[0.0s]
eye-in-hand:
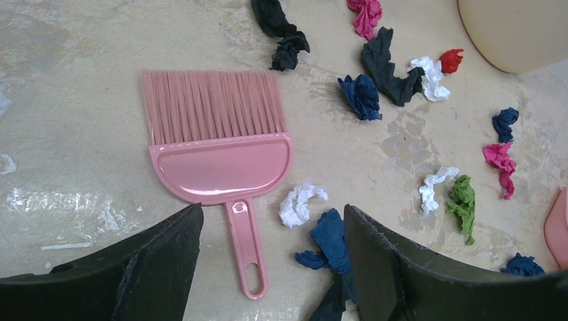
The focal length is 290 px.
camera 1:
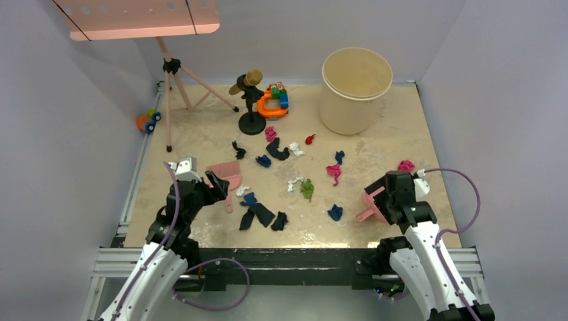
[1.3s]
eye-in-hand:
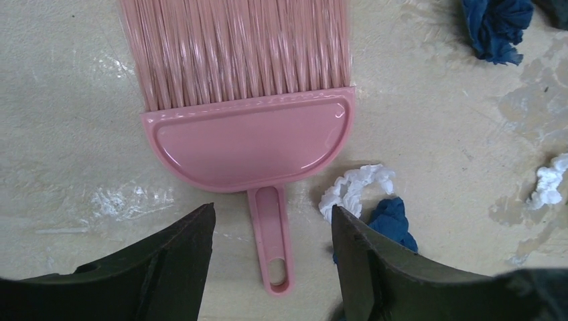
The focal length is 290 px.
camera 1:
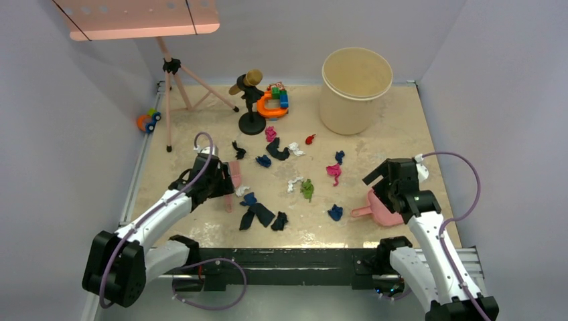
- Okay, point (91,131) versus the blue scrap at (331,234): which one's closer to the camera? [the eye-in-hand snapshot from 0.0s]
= point (91,131)
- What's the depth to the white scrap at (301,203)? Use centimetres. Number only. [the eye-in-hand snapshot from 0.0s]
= 25.5
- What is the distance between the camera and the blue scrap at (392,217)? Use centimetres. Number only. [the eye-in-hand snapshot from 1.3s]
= 18.8
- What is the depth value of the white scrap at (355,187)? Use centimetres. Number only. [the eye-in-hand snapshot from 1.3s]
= 18.1
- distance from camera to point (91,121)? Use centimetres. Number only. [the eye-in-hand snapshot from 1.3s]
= 15.3
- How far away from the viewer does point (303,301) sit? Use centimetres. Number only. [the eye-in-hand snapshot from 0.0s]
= 24.7
